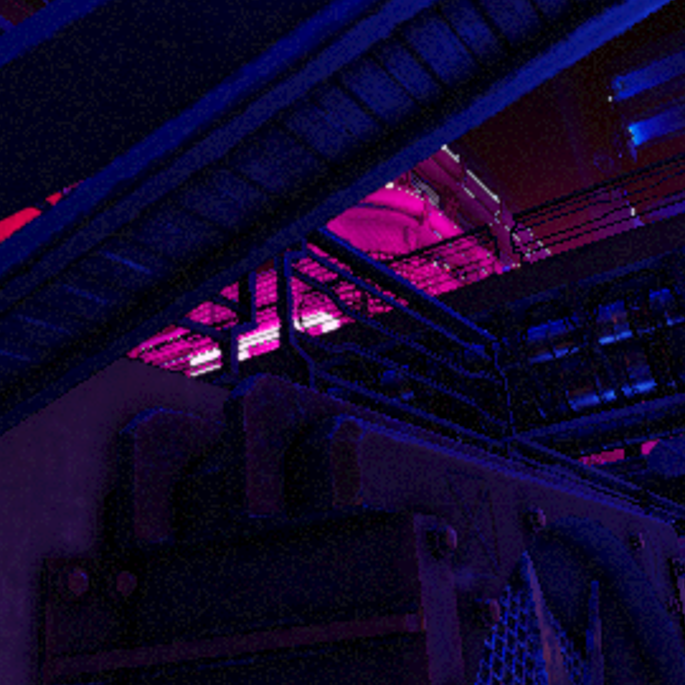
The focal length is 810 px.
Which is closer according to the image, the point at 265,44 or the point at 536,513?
the point at 265,44

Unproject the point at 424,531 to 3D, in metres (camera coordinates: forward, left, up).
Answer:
(2.44, -0.26, -0.58)

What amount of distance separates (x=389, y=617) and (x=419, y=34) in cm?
193

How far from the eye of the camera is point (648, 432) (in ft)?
51.5

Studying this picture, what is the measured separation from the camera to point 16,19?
32576mm

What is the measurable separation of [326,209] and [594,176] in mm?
73662

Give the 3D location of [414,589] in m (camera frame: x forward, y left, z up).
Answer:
(2.34, -0.22, -0.73)

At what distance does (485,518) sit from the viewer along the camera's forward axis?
290cm

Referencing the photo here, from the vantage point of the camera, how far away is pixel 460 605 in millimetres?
2571

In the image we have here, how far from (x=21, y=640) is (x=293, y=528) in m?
0.81

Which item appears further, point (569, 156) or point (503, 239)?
point (569, 156)

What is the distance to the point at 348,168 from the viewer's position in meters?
0.73

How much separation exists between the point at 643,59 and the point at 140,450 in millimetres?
74191

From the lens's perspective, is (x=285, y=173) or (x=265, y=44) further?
(x=265, y=44)

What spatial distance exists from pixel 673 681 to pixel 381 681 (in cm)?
341

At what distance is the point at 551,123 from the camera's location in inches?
2584

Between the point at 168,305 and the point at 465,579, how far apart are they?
6.84 feet

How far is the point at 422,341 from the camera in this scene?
1730 cm

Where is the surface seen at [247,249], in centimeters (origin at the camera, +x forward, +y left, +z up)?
(78, 8, 8)

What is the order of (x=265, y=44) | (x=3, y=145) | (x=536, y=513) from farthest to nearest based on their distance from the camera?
(x=536, y=513) > (x=3, y=145) > (x=265, y=44)

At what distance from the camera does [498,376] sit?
6.52m

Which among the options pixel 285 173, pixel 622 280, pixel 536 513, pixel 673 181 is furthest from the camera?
pixel 673 181

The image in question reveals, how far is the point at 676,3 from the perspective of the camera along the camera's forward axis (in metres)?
73.5
